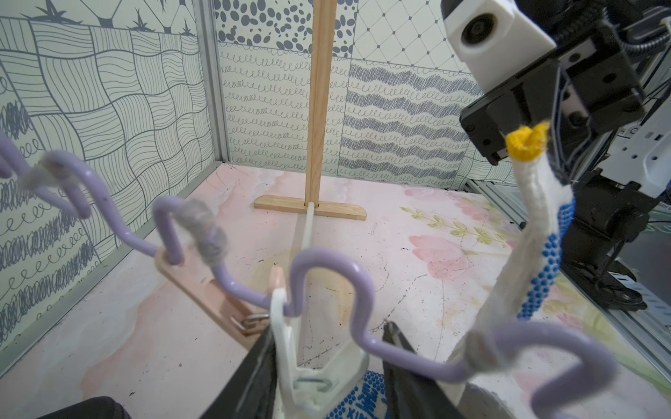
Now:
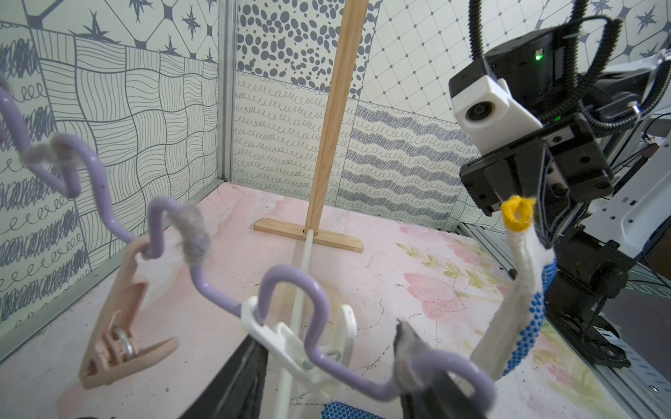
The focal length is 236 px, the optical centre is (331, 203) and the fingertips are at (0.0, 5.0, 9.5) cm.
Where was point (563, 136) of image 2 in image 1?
[582, 53]
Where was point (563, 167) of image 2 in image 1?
[582, 91]
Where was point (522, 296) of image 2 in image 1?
[534, 240]
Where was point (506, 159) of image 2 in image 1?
[513, 90]
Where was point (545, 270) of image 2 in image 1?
[561, 211]
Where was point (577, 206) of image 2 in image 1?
[599, 139]
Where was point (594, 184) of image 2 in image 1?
[621, 108]
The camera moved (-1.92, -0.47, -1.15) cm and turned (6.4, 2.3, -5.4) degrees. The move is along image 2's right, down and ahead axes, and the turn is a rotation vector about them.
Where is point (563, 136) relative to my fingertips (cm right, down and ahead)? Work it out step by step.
Same point in image 1: (582, 53)
Lens distortion: small, but non-square pixels can throw off triangulation
Depth by eye ~ 20.1 cm
Right of the camera ~ 19.9 cm
Down from the camera ~ -5.4 cm
Offset = (right, down, depth) - fingertips = (19.9, -5.4, 20.1) - (0.0, 5.0, 9.5) = (19.9, -10.4, 10.6) cm
Is that point where the fingertips would close? no
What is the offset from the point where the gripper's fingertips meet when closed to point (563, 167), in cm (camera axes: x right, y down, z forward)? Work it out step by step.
Same point in image 1: (582, 91)
Lens distortion: small, but non-square pixels can throw off triangulation
Depth by eye ~ 20.7 cm
Right of the camera ~ 20.5 cm
Down from the camera ~ -3.0 cm
Offset = (right, down, depth) - fingertips = (20.5, -3.0, 20.7) - (0.0, 5.0, 9.5) = (20.5, -8.0, 11.2) cm
Is that point where the fingertips would close? no
